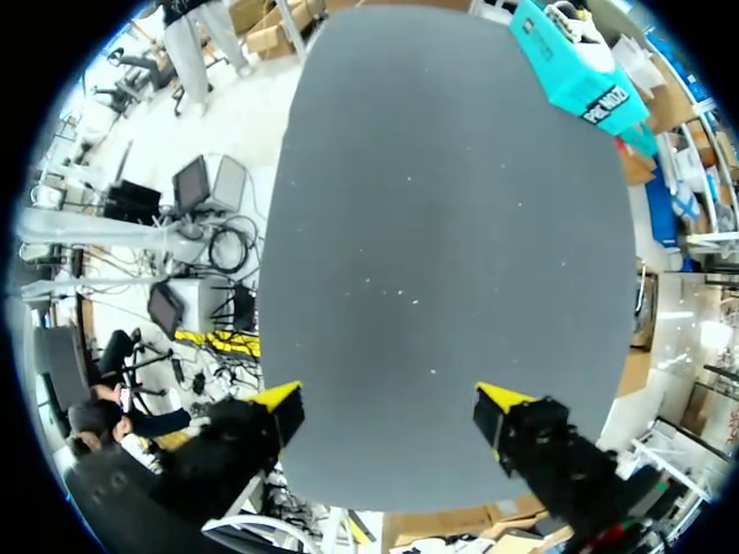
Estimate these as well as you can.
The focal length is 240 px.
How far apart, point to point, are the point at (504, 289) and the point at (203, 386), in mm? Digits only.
1629
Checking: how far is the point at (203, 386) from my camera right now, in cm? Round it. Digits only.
112
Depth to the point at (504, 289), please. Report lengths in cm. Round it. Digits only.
30
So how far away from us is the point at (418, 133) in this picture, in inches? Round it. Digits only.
11
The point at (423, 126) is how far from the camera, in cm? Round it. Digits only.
29
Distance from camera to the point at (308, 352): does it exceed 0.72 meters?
No.
